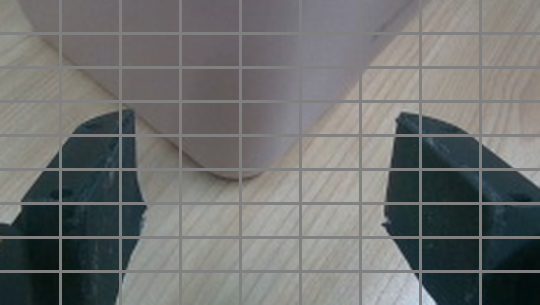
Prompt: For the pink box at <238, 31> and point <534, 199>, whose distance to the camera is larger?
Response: The pink box at <238, 31>.

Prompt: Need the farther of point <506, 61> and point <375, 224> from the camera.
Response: Point <506, 61>.

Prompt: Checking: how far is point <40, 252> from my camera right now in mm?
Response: 71 millimetres.

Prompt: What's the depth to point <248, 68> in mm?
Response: 144 millimetres.

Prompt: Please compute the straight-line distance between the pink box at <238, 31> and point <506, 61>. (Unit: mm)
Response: 168 millimetres.

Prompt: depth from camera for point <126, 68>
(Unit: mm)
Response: 185 millimetres.

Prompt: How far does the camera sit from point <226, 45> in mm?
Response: 137 millimetres.

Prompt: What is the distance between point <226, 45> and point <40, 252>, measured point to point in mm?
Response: 82 millimetres.

